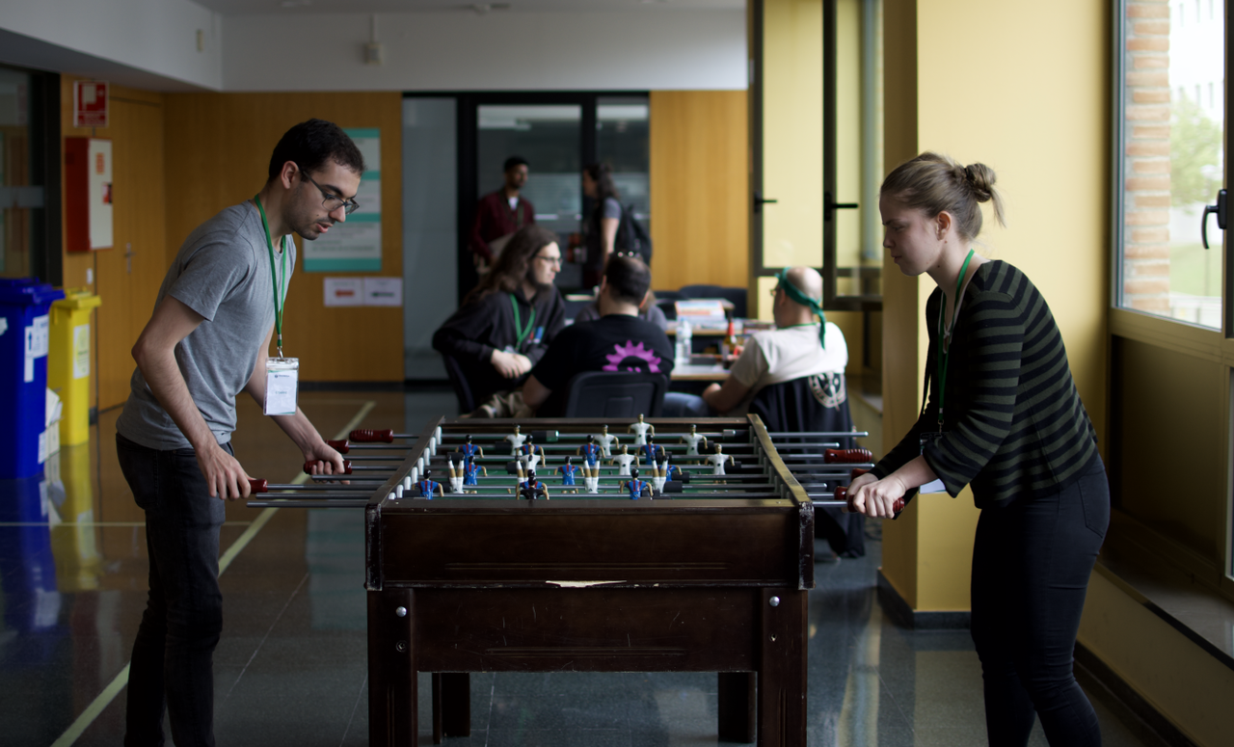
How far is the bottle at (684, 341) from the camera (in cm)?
523.4
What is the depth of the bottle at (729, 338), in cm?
530.7
